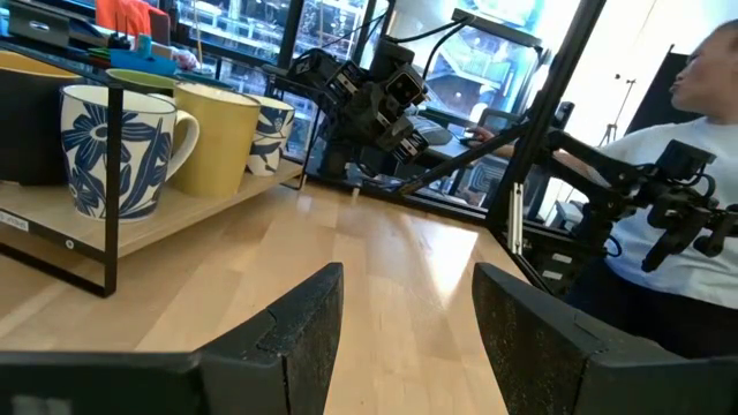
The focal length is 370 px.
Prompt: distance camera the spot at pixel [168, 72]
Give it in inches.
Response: 77.1 inches

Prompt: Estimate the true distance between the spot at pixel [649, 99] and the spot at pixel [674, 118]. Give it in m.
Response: 0.305 meters

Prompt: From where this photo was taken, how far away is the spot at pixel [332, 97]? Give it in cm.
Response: 57.2 centimeters

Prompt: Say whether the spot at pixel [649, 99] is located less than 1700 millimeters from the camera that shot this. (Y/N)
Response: N

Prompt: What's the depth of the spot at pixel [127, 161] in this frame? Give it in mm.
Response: 321 millimeters

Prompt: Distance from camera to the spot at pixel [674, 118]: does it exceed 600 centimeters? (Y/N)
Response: N

